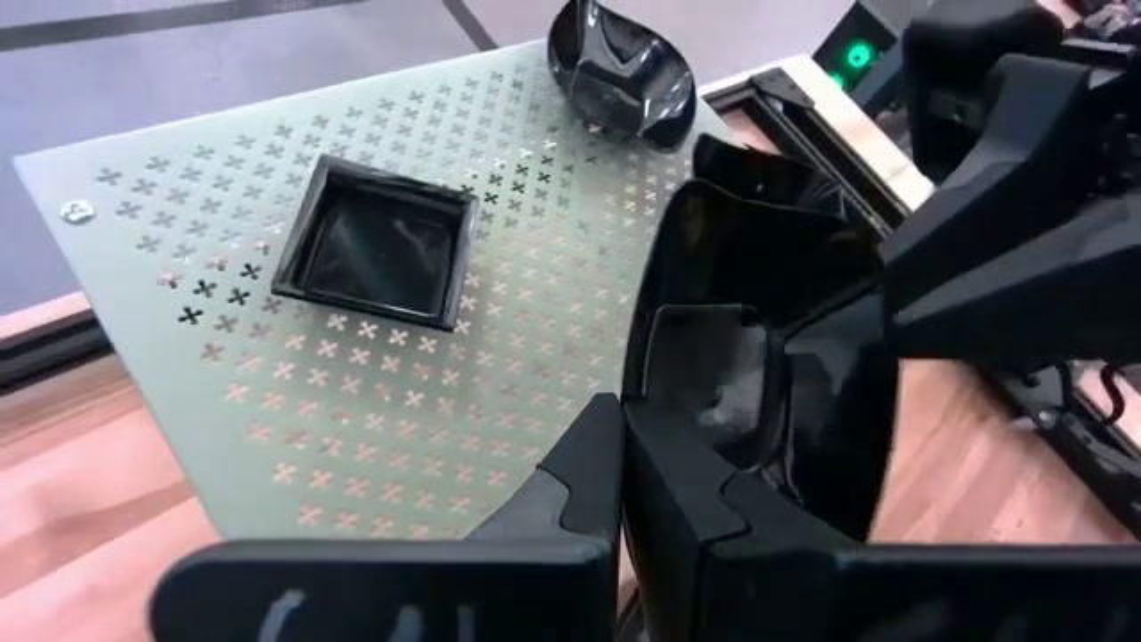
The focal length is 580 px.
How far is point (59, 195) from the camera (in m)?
0.194
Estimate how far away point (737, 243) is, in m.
0.111
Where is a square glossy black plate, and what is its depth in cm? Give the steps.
Position in the image: (375, 259)
Opposite edges: (295, 223), (467, 261)
Apparent size = sqrt((467 - 295)**2 + (261 - 223)**2) = 176 px
Physical size ~ 6.1 cm
Depth = focal length * physical size / apparent size = 580 * 6.1 / 176 = 20.1 cm
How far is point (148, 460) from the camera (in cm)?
29.6
